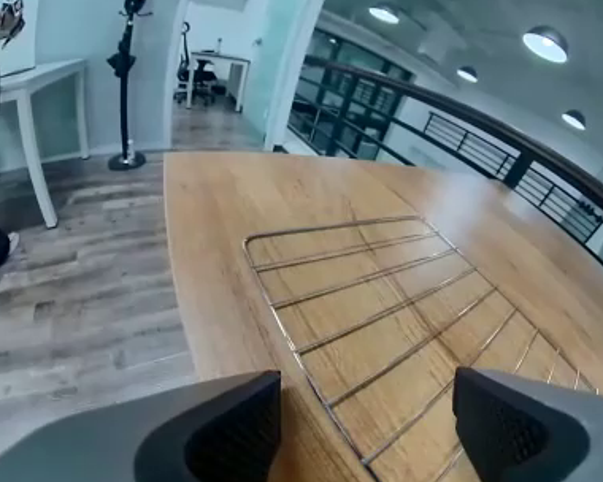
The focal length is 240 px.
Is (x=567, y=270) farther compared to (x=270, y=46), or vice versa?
(x=270, y=46)

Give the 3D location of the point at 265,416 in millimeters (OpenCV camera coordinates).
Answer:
(-15, 57, 71)

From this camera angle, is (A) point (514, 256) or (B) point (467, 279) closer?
(B) point (467, 279)

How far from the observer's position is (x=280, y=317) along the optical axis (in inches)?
5.63

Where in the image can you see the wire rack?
[392, 317]

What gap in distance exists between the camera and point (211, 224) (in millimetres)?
201

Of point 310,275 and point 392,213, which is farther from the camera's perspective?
point 392,213

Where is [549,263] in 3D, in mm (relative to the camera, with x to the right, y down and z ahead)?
(341, 30, 218)

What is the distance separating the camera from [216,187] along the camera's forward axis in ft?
0.805

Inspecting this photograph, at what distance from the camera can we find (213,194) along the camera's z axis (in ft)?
0.774

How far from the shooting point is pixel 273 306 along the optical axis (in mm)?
149

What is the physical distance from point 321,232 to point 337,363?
115 mm

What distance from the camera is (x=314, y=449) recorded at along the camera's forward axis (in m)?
0.088

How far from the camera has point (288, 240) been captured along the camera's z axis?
0.648 feet

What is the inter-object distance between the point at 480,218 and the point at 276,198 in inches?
11.19

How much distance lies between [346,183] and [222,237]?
0.170 meters

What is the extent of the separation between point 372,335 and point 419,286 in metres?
0.065

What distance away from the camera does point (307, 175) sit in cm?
29.5
